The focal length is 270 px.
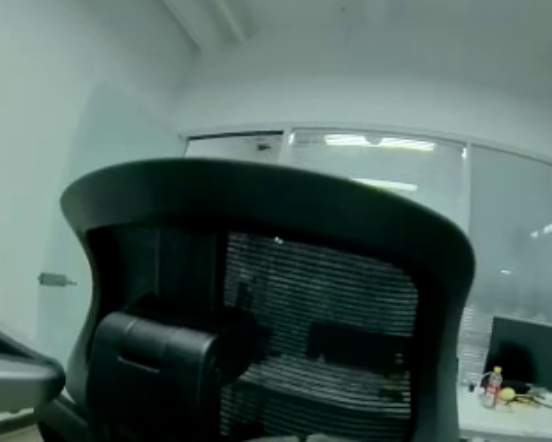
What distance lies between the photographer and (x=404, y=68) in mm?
2034

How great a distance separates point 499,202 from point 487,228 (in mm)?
221

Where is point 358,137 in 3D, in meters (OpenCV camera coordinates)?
(0.587, -0.635, 1.972)

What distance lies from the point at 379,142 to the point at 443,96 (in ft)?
2.150

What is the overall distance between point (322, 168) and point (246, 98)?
100.5 centimetres

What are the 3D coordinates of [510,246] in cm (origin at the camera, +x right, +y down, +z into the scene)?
(151.3, 6.3, 140.0)

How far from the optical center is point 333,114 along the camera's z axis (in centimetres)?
207.1

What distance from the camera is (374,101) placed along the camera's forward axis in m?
2.006

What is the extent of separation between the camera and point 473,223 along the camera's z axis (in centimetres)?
152.6

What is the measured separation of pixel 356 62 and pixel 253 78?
0.887 meters

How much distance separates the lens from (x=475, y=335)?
4.249 ft

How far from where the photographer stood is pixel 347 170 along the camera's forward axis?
6.297ft

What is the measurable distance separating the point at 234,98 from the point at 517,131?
227.7 cm

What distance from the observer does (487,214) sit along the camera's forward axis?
1.514m

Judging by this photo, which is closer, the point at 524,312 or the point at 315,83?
the point at 524,312

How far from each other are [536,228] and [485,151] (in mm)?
642

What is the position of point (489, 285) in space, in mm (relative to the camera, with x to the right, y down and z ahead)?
(1349, 324, 1370)

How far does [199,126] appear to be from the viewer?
2.473m

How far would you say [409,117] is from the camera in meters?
1.878
